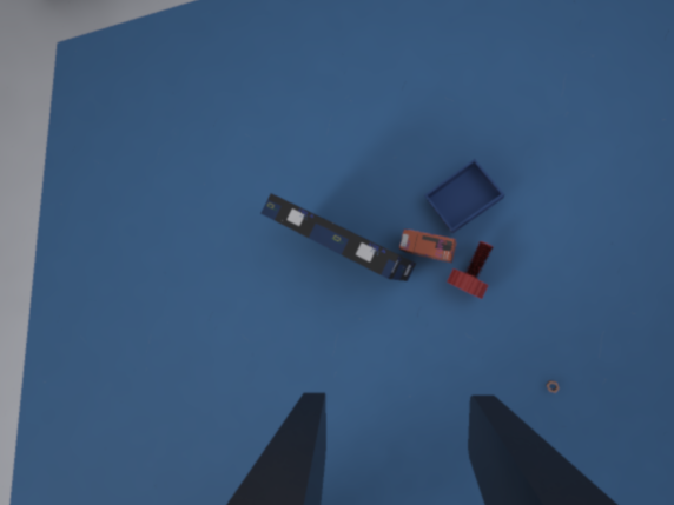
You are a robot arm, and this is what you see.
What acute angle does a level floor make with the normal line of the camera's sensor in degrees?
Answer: 70
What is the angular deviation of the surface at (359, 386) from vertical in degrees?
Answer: 90
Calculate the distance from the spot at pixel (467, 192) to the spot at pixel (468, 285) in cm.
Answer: 10.8
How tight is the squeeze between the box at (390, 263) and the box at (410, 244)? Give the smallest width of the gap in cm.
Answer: 0.5
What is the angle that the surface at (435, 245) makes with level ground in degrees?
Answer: 0
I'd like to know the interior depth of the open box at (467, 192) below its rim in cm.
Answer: 1.6
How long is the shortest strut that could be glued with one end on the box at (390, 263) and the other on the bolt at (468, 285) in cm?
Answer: 3.9
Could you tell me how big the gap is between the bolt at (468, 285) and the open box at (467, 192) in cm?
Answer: 2.5
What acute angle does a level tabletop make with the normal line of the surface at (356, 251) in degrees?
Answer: 90
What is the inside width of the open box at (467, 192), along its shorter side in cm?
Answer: 4.6
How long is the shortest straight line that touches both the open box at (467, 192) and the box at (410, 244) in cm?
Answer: 0.9
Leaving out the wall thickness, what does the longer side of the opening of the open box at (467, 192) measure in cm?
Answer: 6.1
